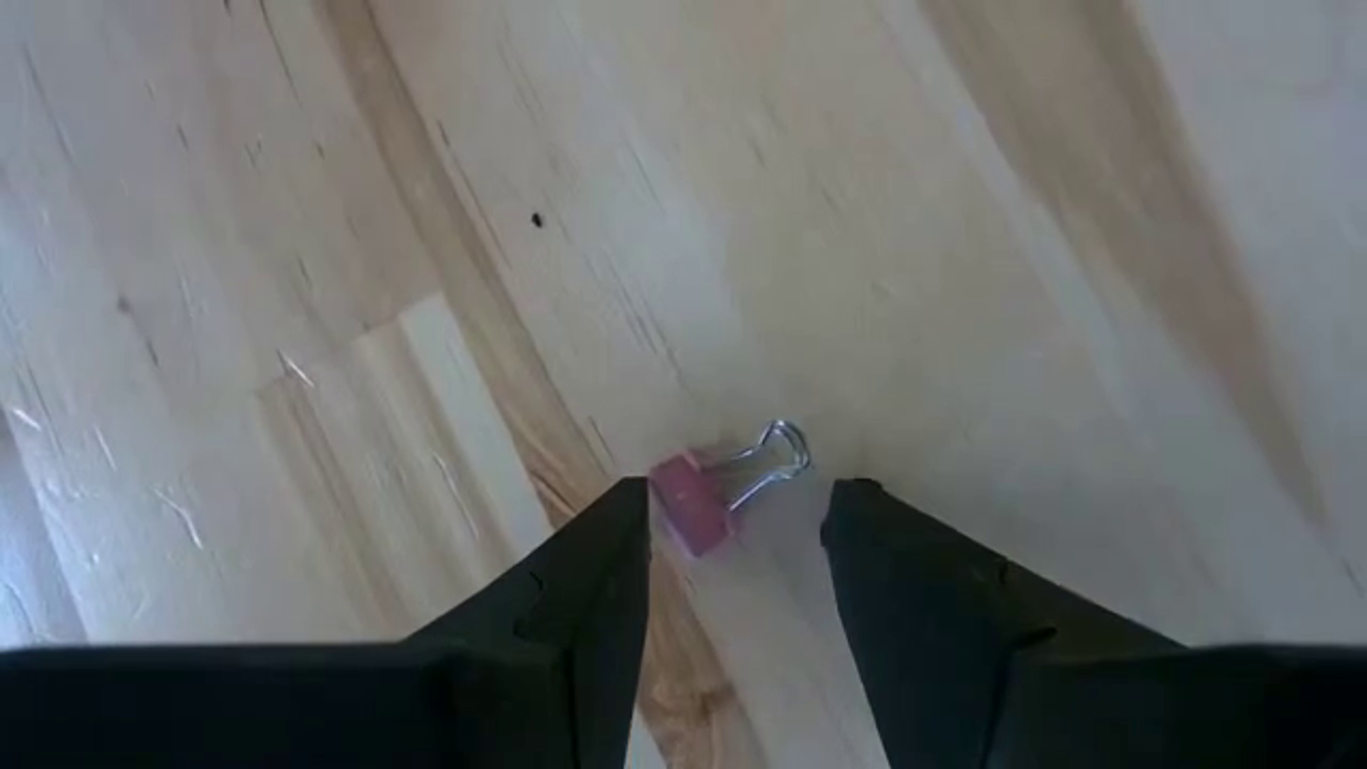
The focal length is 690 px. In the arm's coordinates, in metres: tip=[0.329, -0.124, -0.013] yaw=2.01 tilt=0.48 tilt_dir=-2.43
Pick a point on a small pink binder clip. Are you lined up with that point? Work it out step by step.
Small pink binder clip: pixel (688, 507)
Where the gripper would land: (752, 511)
Offset right in the image ≈ -0.009 m
Offset up in the image ≈ 0.001 m
Image right, in the arm's axes = (cos(yaw), sin(yaw)) = (cos(2.01), sin(2.01)) = (-0.425, 0.905)
Image up, in the arm's axes = (-sin(yaw), cos(yaw)) = (-0.905, -0.425)
Move = offset right × image right + offset up × image up = -0.009 × (-0.425, 0.905) + 0.001 × (-0.905, -0.425) = (0.003, -0.009) m
Target = tip + move = (0.329, -0.124) + (0.003, -0.009) = (0.332, -0.133) m
Length of the move = √(0.003² + (-0.009)²) = 0.009 m
Lined up (within 0.02 m)? 0.009 < 0.02, so yes
